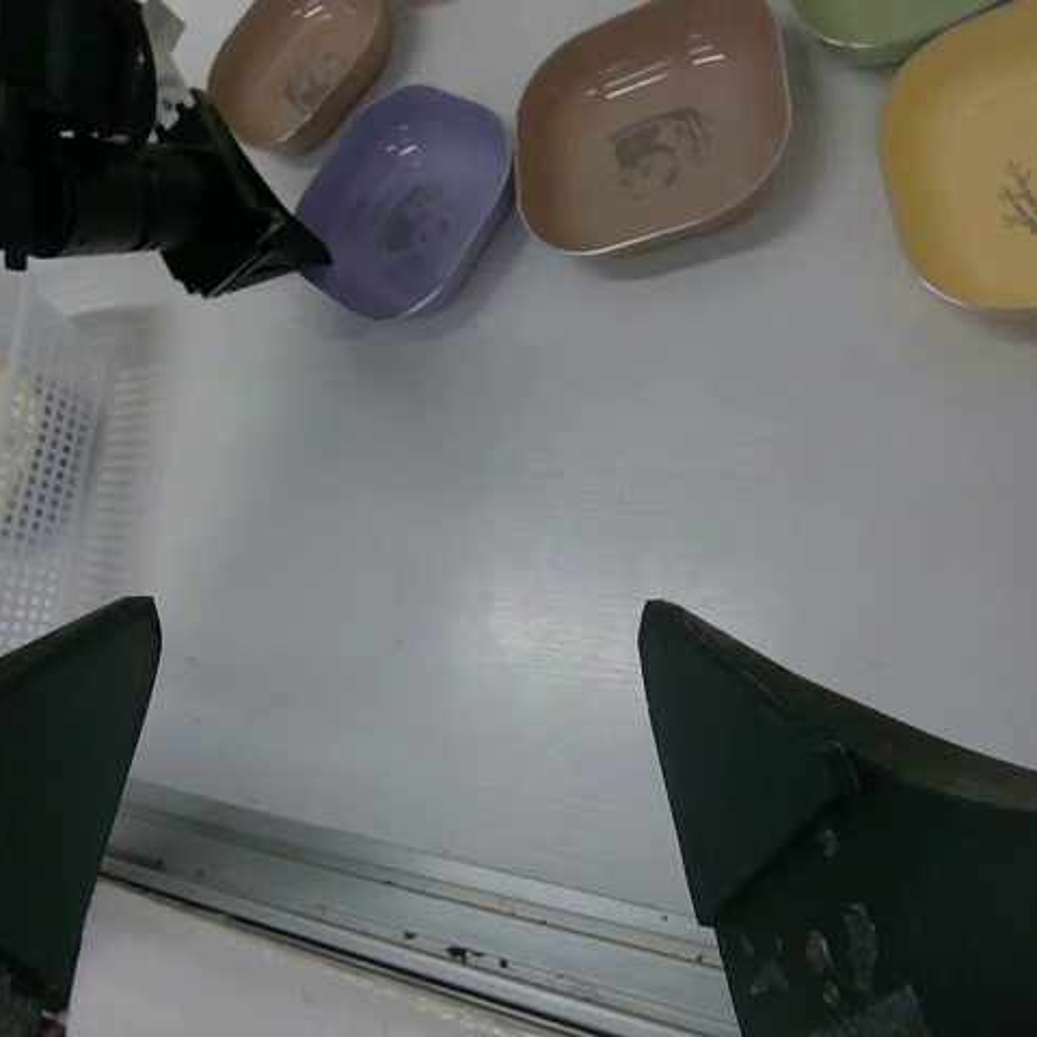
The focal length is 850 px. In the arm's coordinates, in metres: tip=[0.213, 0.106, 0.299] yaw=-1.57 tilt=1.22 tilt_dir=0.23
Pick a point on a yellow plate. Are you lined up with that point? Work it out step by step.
Yellow plate: pixel (992, 117)
Where the gripper would land if lowered straight down: (752, 708)
Error right in the picture ≈ 0.131 m
Error up in the picture ≈ 0.257 m
Picture right, in the arm's axes = (cos(yaw), sin(yaw)) = (cos(-1.57), sin(-1.57)) = (0.001, -1.000)
Picture up, in the arm's axes = (-sin(yaw), cos(yaw)) = (1.000, 0.001)
Move = error right × picture right + error up × picture up = 0.131 × (0.001, -1.000) + 0.257 × (1.000, 0.001) = (0.257, -0.131) m
Target = tip + move = (0.213, 0.106) + (0.257, -0.131) = (0.470, -0.025) m
Distance to move = √(0.257² + (-0.131)²) = 0.288 m
Lined up (within 0.02 m)? 0.288 ≥ 0.02, so no
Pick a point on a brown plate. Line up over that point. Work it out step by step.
Brown plate: pixel (655, 124)
Where the gripper would land if lowered straight down: (752, 708)
Error right in the picture ≈ -0.019 m
Error up in the picture ≈ 0.320 m
Picture right, in the arm's axes = (cos(yaw), sin(yaw)) = (cos(-1.57), sin(-1.57)) = (0.001, -1.000)
Picture up, in the arm's axes = (-sin(yaw), cos(yaw)) = (1.000, 0.001)
Move = error right × picture right + error up × picture up = -0.019 × (0.001, -1.000) + 0.320 × (1.000, 0.001) = (0.320, 0.019) m
Target = tip + move = (0.213, 0.106) + (0.320, 0.019) = (0.533, 0.125) m
Distance to move = √(0.320² + 0.019²) = 0.321 m
Already lined up (within 0.02 m)? 0.321 ≥ 0.02, so no
